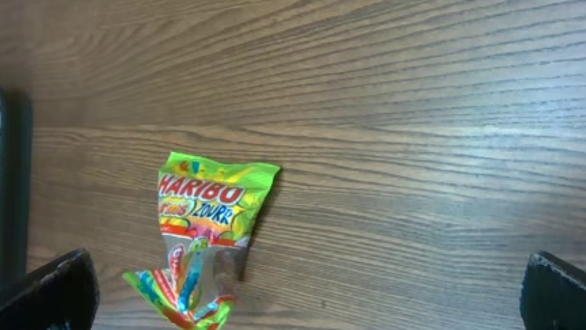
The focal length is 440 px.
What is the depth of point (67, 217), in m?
0.568
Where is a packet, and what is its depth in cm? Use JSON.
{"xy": [212, 192], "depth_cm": 40.1}
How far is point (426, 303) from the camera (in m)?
0.334
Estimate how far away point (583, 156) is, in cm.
29.0
